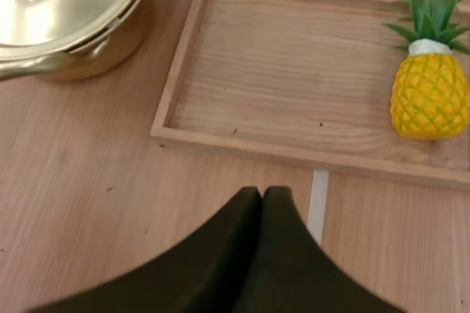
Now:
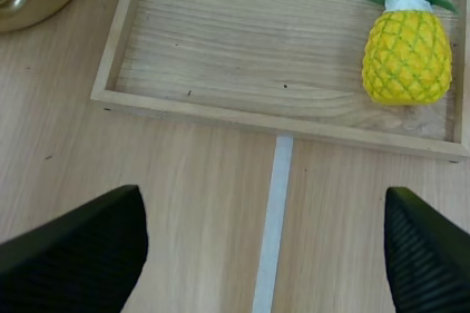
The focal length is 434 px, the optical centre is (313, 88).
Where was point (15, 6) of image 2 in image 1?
[94, 54]
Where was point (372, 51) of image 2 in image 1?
[399, 90]
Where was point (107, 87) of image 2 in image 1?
[164, 125]
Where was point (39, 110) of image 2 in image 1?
[103, 147]
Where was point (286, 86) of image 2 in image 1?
[322, 124]
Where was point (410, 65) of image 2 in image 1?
[434, 100]
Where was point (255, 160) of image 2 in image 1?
[294, 192]
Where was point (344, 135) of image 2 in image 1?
[376, 166]
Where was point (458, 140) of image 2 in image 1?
out of view
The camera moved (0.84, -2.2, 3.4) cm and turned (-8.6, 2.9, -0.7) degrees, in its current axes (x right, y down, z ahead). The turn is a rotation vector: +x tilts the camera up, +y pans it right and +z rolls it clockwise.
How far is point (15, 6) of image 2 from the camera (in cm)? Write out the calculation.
Same point in image 1: (94, 54)
Lens distortion: too large to triangulate
Depth by eye ≈ 26.5 cm
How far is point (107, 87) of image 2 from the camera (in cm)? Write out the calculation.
Same point in image 1: (164, 125)
Lens distortion: small
Corrected for the turn = (164, 125) rotated by (8.6, -2.9, 0.7) degrees = (139, 58)
Disparity in x = 139 - 107 = 32 px
Pixels from centre = 139 - 313 = -174 px
Depth = (focal length * move right - pixels from centre * move ahead) / disparity = (434 * 0.84 - (-174) * 3.4) / 32 = (364.56 - (-591.6)) / 32 = 956.16 / 32 = 29.9 cm
